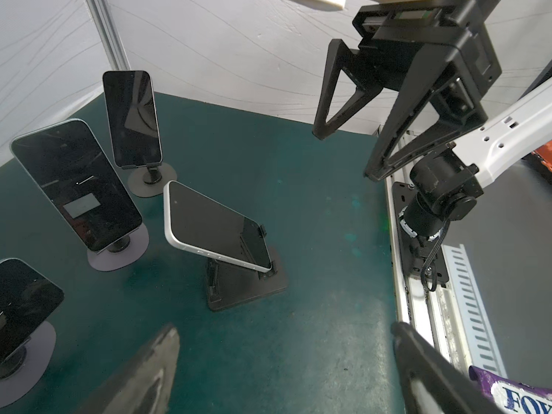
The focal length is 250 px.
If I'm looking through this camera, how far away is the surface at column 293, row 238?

423 millimetres

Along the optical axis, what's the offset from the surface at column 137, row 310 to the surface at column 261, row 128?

260 millimetres

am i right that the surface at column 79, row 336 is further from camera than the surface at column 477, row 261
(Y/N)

N

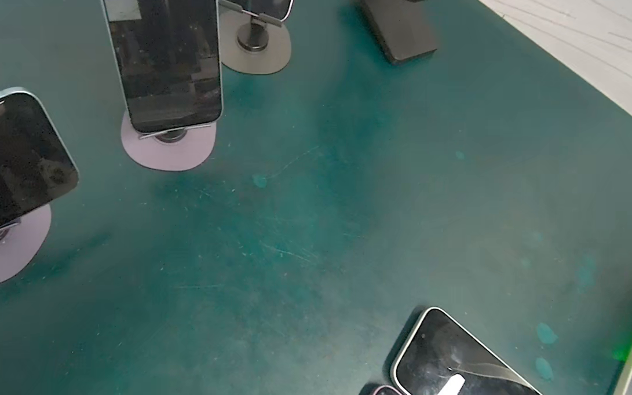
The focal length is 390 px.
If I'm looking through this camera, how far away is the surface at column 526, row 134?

454 millimetres

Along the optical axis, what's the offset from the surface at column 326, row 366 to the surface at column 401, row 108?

125 millimetres

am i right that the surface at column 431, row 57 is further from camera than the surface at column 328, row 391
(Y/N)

Y

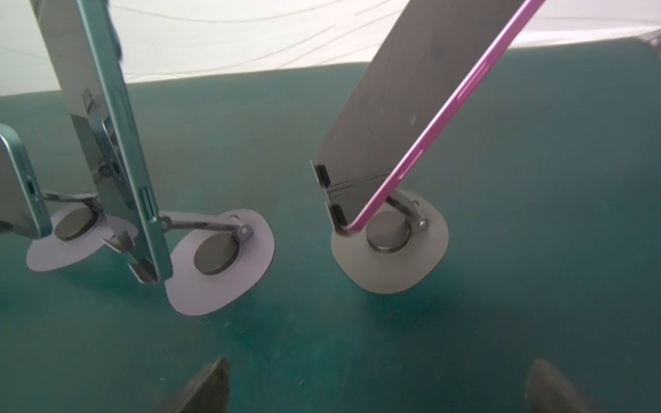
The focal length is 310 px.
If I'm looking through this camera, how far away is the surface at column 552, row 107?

266 millimetres

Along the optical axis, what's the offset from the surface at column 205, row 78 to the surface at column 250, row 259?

-242 millimetres

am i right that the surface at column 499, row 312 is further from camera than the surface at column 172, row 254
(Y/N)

N

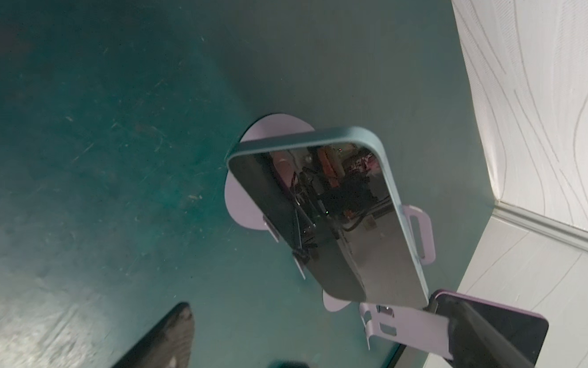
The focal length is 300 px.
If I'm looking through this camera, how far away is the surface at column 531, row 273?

602 millimetres

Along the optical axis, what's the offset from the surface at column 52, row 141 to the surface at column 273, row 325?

134 millimetres

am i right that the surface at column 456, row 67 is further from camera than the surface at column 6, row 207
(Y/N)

Y

